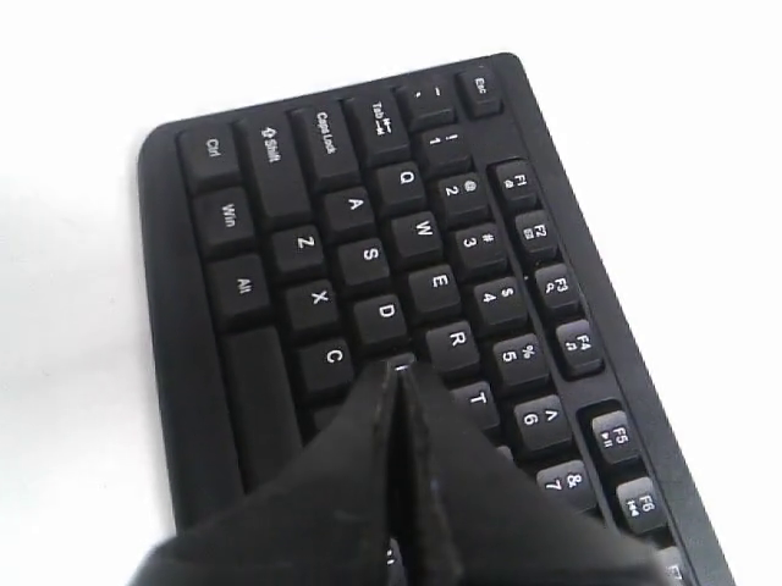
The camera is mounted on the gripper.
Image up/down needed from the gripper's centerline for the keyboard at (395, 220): up
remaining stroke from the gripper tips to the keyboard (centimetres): 8.7
